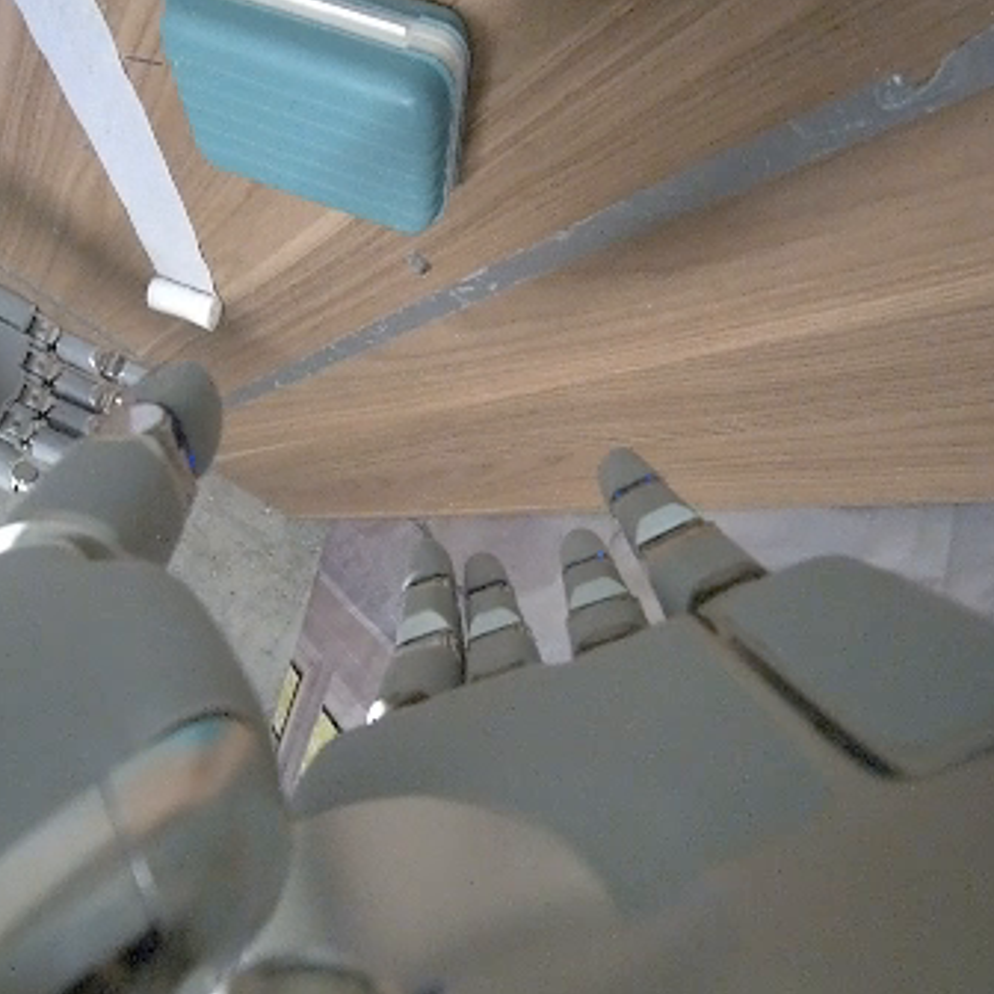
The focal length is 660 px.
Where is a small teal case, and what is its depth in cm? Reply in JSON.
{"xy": [318, 60], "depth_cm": 24.3}
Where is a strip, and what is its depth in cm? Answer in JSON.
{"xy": [720, 181], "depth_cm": 27.1}
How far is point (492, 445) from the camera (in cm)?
55.7
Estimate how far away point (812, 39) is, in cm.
21.5
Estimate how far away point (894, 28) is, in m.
0.20
